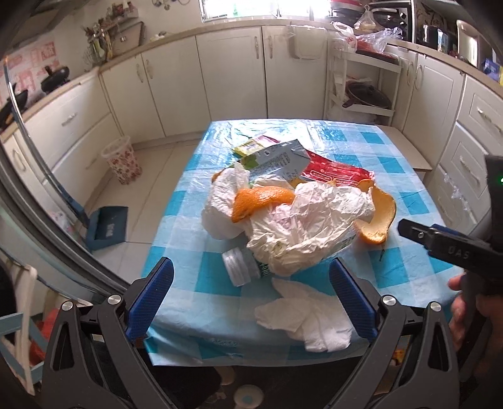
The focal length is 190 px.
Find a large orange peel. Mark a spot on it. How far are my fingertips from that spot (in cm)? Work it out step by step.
Where the fingertips would meet: at (250, 255), depth ≈ 13.1 cm
Large orange peel: at (248, 200), depth ≈ 20.0 cm
Ahead = object depth - fingertip depth = 20.0 - 13.1 = 6.9 cm
Right of the fingertips ≈ -0.1 cm
Down from the fingertips ≈ -3.9 cm
Straight-line distance = √(ahead² + right² + down²) = √(6.9² + (-0.1)² + (-3.9)²) = 7.9 cm
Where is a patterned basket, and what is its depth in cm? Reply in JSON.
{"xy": [119, 156], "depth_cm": 91.4}
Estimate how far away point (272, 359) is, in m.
0.17
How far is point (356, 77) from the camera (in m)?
0.85
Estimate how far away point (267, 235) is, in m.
0.17
